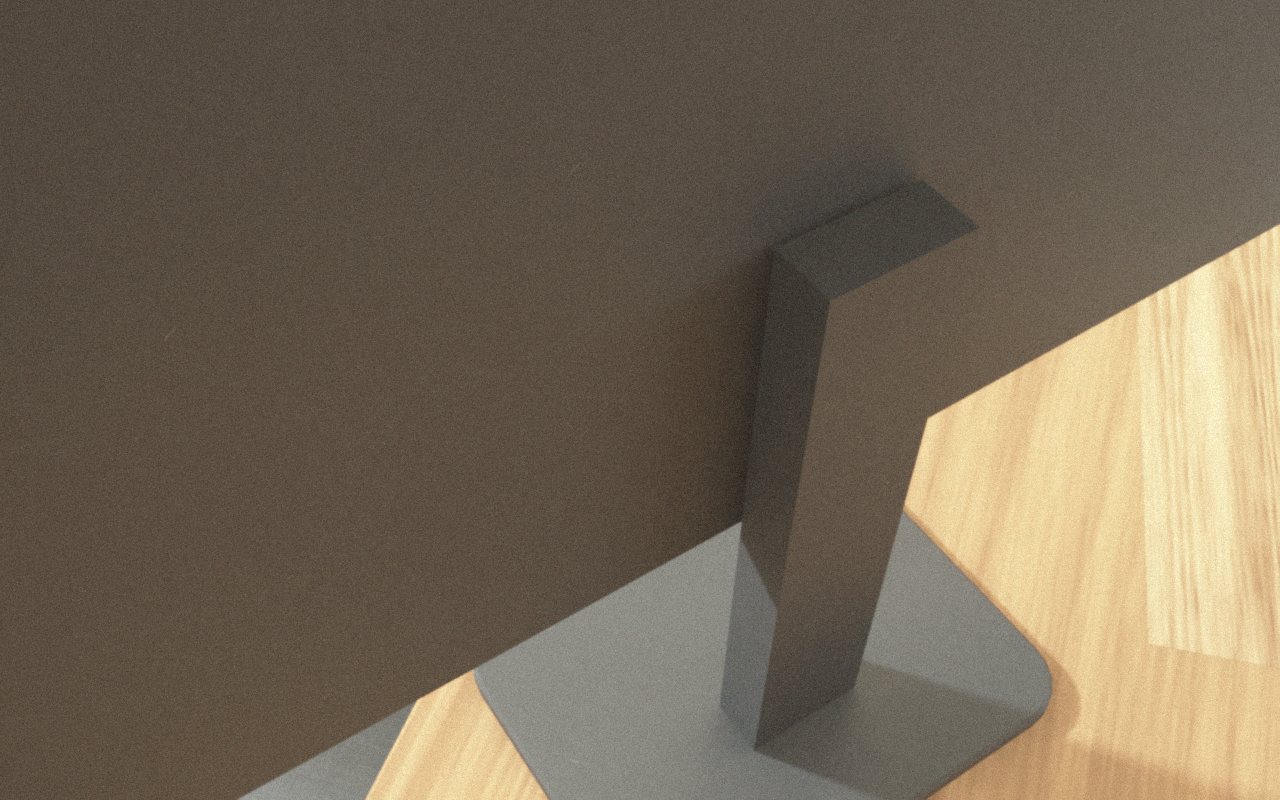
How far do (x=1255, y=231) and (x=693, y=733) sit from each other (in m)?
0.324

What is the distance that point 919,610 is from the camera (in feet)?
2.024

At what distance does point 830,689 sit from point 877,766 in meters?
0.037

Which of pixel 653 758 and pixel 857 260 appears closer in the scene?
pixel 857 260

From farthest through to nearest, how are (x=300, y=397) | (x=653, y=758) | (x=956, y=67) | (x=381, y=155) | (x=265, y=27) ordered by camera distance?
(x=653, y=758)
(x=956, y=67)
(x=300, y=397)
(x=381, y=155)
(x=265, y=27)

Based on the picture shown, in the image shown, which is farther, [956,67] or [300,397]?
[956,67]

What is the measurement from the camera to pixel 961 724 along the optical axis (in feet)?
1.903

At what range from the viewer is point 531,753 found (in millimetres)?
569

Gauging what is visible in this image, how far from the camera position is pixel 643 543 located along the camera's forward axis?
452 millimetres

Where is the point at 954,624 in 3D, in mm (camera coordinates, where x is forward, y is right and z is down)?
(612, 143, 102)

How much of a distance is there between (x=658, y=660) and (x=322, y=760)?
752 millimetres

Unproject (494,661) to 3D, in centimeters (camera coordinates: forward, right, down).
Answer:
(59.7, -6.5, 11.6)

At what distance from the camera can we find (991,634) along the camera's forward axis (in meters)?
0.609

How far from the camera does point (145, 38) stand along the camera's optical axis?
23.2 cm

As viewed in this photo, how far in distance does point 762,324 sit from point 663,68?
0.114m

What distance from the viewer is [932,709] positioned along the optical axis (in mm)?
584

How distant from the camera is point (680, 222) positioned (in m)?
0.350

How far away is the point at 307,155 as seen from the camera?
268mm

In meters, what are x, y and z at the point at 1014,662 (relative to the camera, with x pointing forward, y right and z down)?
(0.600, 0.167, 0.117)

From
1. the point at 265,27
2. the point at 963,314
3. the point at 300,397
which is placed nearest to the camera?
the point at 265,27

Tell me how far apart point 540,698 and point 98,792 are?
24.2 cm

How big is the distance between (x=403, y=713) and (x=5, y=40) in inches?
44.47
